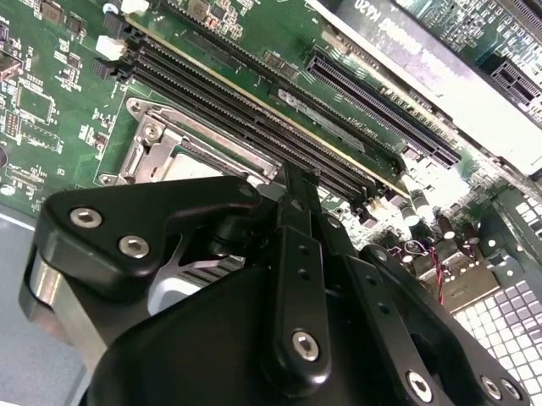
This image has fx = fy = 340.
**Question:** Which one is more in the foreground, pixel (364, 232) or pixel (87, 207)?
**Answer:** Pixel (87, 207).

**Question:** checking depth order, pixel (30, 179) or pixel (312, 359) nearer the camera?
**Answer:** Pixel (312, 359).

**Question:** Looking at this photo, what's the depth of pixel (327, 194) in inches? A rough figure will do.
**Answer:** Approx. 8 inches.

**Question:** How far does the camera sit from pixel (520, 255) in inches? A rough figure will do.
**Answer:** Approx. 7 inches.

**Question:** Under 3 inches from the camera, pixel (30, 363)? (Y/N)
**Answer:** N.

